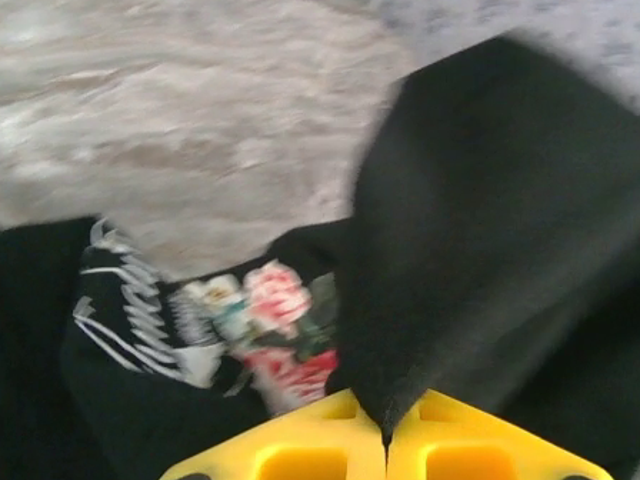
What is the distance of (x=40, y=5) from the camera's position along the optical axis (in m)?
0.524

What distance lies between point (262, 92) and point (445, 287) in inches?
20.34

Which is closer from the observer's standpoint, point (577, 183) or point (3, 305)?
point (577, 183)

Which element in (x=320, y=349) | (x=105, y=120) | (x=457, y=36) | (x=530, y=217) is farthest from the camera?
(x=457, y=36)

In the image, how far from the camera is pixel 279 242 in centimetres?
46.2

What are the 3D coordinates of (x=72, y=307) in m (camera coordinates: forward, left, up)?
(0.320, 0.134, -0.036)

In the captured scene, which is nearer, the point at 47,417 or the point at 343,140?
the point at 47,417

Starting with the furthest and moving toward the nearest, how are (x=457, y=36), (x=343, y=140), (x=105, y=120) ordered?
1. (x=457, y=36)
2. (x=343, y=140)
3. (x=105, y=120)

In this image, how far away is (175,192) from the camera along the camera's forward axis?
18.10 inches

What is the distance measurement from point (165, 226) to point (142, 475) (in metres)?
0.193

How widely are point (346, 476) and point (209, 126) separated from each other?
18.97 inches

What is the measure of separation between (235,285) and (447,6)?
574 mm

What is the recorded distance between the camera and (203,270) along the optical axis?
16.82 inches

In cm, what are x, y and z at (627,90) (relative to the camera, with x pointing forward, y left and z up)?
(65.1, -38.3, 18.5)

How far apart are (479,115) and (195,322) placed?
257 millimetres

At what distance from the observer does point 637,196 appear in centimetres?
12.5

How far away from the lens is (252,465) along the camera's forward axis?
0.069 m

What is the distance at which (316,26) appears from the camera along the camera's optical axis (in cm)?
70.6

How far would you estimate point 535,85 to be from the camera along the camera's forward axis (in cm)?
15.1

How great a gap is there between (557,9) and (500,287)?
2.335ft

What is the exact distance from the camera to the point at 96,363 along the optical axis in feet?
1.017

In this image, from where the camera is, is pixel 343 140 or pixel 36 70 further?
pixel 343 140

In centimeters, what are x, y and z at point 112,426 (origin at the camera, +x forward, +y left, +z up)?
(30.0, 10.4, -9.4)
